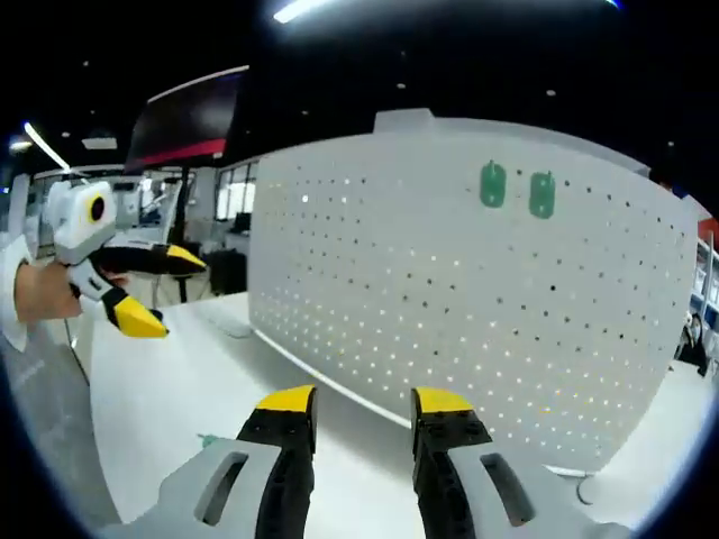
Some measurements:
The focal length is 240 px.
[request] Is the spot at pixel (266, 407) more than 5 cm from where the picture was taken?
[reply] yes
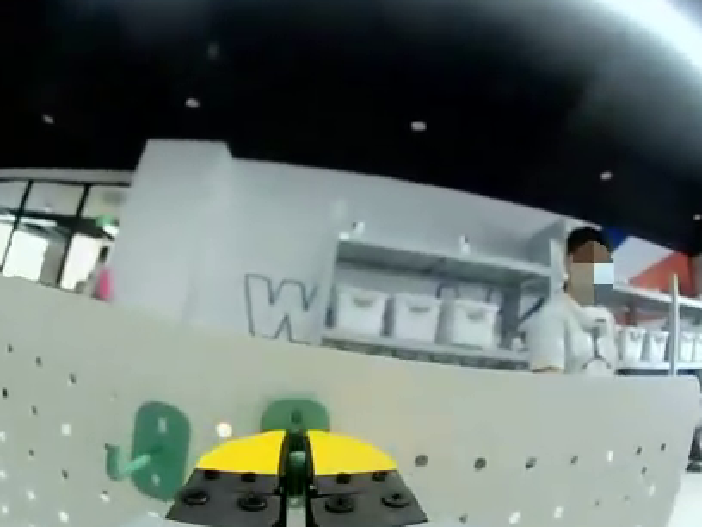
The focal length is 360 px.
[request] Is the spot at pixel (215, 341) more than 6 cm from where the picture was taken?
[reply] yes
